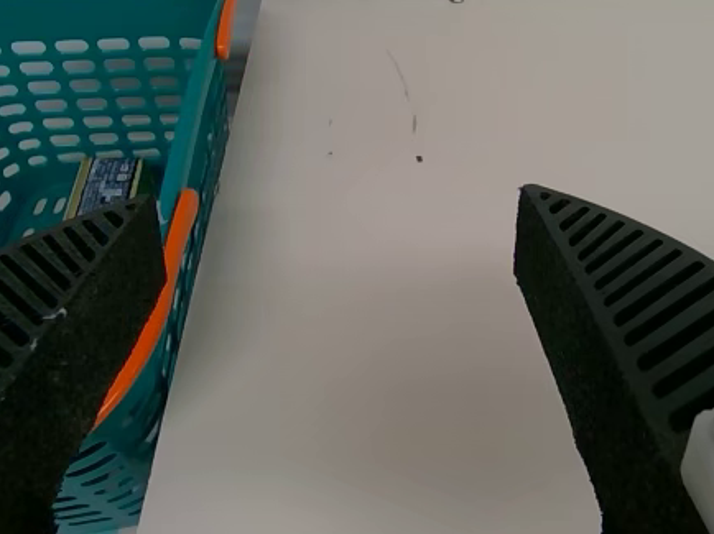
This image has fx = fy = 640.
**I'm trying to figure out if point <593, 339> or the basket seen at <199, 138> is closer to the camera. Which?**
point <593, 339>

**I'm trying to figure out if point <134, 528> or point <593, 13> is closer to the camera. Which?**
point <134, 528>

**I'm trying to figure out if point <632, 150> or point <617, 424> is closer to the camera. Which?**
point <617, 424>

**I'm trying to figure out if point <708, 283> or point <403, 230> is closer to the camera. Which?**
point <708, 283>

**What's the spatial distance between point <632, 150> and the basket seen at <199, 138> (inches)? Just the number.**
10.6

